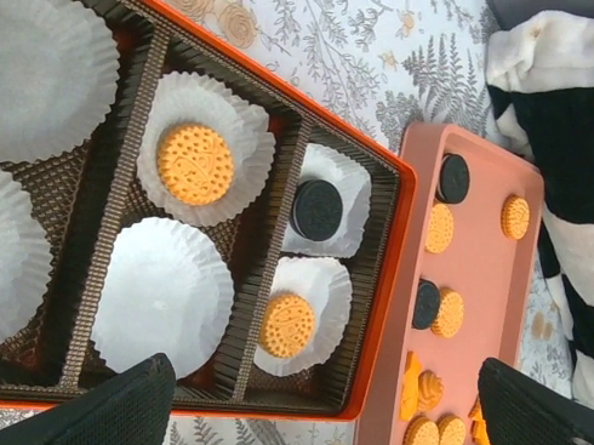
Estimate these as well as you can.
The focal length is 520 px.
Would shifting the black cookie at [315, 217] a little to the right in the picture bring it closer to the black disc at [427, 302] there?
yes
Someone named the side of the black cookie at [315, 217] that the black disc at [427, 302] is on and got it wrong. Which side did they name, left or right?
left
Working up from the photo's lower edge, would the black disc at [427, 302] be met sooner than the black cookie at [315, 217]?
yes
